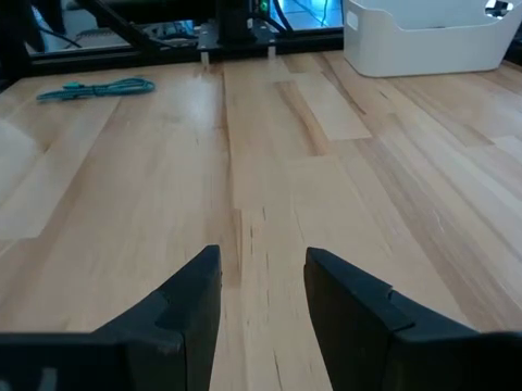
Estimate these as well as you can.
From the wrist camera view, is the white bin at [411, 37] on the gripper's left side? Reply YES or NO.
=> NO.
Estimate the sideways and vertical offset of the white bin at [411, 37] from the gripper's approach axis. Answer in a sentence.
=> To center the white bin at [411, 37] on the tool axis, the gripper moves 20.3 cm right and 8.8 cm up.
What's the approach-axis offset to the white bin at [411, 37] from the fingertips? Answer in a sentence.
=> Measured along the approach axis, the fingertips are short of the white bin at [411, 37] by 36.7 cm.
